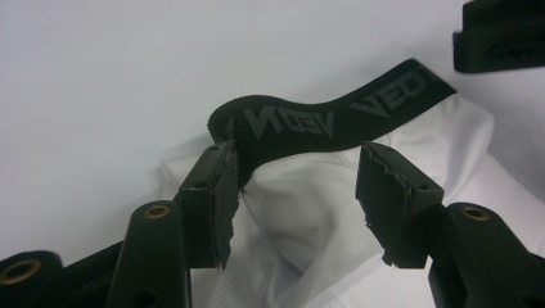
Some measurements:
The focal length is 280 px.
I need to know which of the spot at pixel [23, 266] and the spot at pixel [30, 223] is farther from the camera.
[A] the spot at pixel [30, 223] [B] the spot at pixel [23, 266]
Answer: [A] the spot at pixel [30, 223]
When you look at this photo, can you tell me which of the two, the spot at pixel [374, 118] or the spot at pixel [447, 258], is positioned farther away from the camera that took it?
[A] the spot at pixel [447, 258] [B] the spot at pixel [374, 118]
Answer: [B] the spot at pixel [374, 118]
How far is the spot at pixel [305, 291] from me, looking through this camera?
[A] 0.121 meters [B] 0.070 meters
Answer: [A] 0.121 meters
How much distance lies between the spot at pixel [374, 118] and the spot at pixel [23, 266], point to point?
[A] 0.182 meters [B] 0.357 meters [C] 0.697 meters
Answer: [A] 0.182 meters
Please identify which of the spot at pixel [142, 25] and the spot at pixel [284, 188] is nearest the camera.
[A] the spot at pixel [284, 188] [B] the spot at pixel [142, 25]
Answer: [A] the spot at pixel [284, 188]
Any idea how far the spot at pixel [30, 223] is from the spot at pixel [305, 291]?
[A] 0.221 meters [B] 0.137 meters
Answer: [B] 0.137 meters
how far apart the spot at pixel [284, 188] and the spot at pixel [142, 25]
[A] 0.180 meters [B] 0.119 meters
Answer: [A] 0.180 meters
